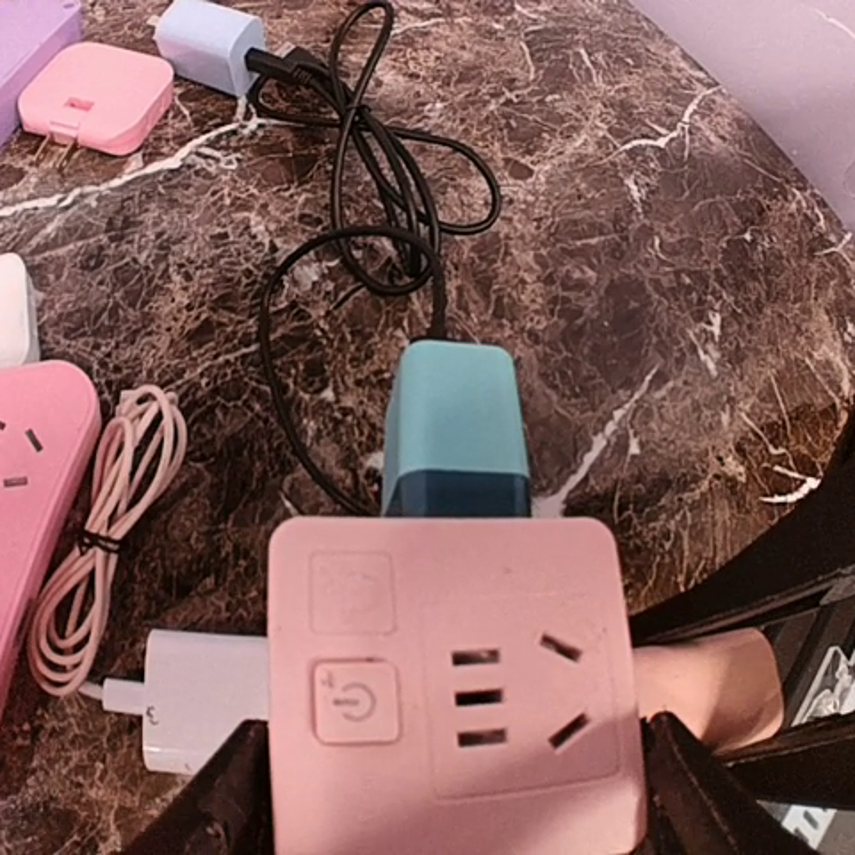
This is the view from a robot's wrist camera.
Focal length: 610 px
Once the picture is given a quarter turn to the right, is the white plug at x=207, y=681 positioned higher or lower than the pink adapter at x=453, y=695?
Answer:
Higher.
To start with the rightmost of the two items in the image, which should the arm pick up, the white plug or the pink adapter?
Answer:
The pink adapter.
If they were matching objects, which would take up fewer pixels in this wrist-camera shot, the white plug or the pink adapter?
Answer:
The white plug.
If both were identical tools, which would look smaller to this wrist camera, the white plug or the pink adapter?
Answer:
The white plug.
